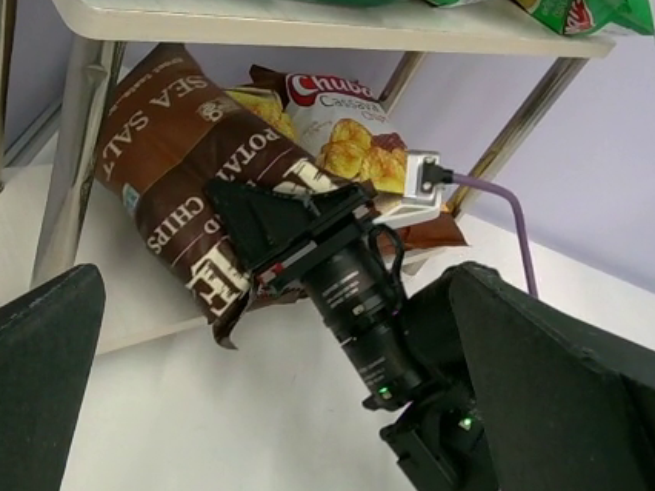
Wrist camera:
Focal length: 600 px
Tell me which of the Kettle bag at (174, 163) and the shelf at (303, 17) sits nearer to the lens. The shelf is closest.
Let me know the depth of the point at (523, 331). It's roughly 11.6 centimetres from the lens.
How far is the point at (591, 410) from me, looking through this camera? I'd estimate 9.1 centimetres.
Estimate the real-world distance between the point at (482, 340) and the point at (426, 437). It's about 27.7 centimetres.
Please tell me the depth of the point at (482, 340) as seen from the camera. Close to 14.0 centimetres.
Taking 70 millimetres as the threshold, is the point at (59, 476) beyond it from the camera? Yes.
